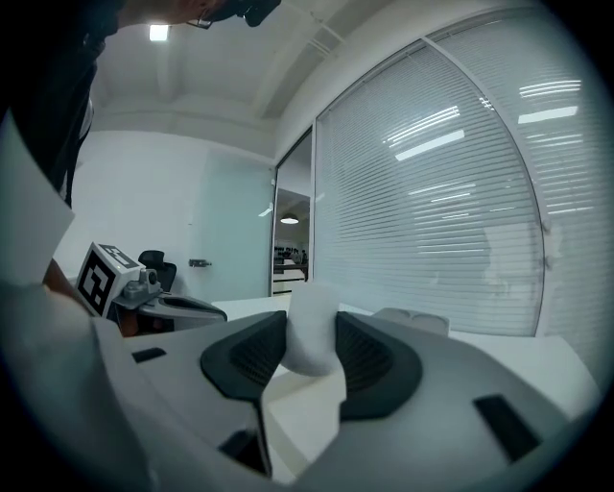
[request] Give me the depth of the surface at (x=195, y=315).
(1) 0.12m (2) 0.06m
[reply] (1)
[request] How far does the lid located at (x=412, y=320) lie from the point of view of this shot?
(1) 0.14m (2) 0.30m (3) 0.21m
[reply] (2)
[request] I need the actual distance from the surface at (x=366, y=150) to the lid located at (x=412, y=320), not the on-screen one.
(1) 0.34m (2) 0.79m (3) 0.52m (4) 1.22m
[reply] (2)
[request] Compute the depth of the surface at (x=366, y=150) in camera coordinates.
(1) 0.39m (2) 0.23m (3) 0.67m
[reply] (3)
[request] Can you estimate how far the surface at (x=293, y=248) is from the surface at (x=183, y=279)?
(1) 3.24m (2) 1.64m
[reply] (2)
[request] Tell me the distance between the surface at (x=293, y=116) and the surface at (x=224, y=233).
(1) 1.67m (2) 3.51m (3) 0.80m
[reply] (1)
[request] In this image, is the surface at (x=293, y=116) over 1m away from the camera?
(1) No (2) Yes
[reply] (2)
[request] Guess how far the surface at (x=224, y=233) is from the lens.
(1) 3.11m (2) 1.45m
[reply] (2)
